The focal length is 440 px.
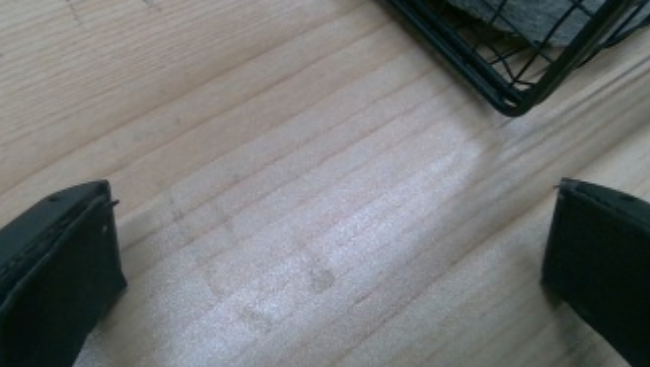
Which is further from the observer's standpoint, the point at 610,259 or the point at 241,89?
the point at 241,89

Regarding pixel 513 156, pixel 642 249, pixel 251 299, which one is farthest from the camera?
pixel 513 156

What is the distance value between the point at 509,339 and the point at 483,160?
0.142ft

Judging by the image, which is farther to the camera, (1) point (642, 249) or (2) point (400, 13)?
(2) point (400, 13)

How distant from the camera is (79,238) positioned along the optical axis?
6.8cm

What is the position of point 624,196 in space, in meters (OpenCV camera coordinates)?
(0.051, 0.002, 0.080)

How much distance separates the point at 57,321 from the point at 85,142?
0.057 meters

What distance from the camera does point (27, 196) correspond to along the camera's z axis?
99 mm

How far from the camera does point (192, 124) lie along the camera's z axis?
112 millimetres

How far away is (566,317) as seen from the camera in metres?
0.102

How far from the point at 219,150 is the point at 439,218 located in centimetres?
5.7

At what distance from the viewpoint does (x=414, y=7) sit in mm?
128

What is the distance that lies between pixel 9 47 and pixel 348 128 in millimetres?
100

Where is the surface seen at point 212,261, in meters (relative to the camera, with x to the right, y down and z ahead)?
(-0.026, 0.018, 0.098)

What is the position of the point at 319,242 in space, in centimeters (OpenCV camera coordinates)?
(-0.1, 1.4, 10.2)

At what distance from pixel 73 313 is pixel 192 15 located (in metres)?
0.094

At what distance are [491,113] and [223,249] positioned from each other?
0.080m

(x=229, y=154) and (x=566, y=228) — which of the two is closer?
(x=566, y=228)

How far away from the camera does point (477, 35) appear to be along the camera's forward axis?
0.133 meters

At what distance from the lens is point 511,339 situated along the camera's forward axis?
9.8cm

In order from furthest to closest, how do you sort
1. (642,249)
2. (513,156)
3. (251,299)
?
1. (513,156)
2. (251,299)
3. (642,249)

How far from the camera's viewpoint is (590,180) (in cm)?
11.8

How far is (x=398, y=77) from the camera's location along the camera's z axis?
0.125 metres
